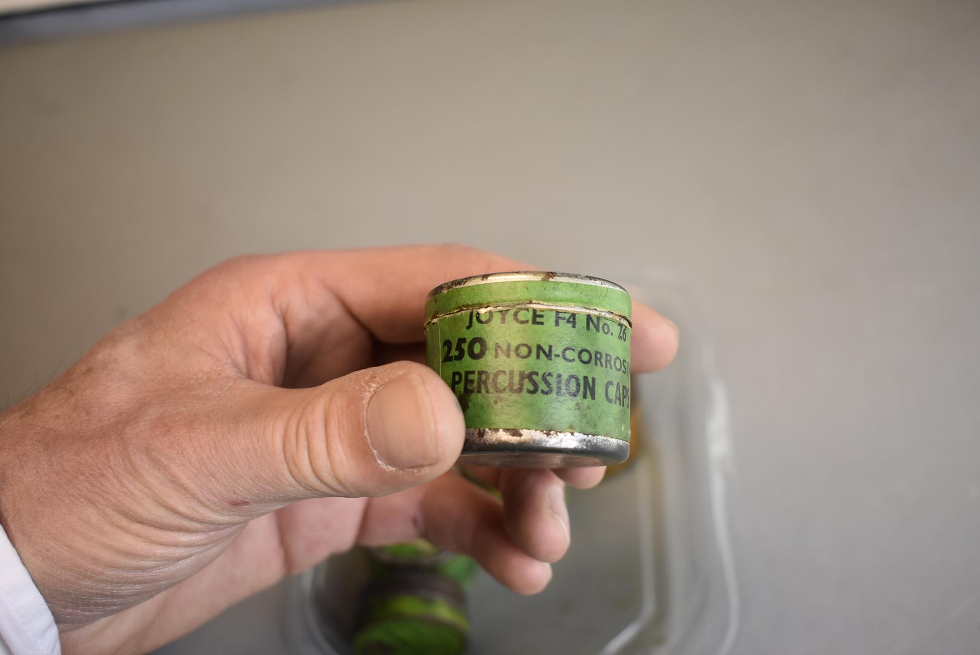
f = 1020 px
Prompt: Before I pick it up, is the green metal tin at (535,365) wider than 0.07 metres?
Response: No.

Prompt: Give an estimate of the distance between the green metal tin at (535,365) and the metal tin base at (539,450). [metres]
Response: 0.015 metres.

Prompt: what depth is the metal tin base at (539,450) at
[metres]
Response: 0.188 metres.

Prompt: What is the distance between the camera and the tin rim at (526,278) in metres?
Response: 0.190 metres.

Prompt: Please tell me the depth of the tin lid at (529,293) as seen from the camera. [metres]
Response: 0.190 metres.

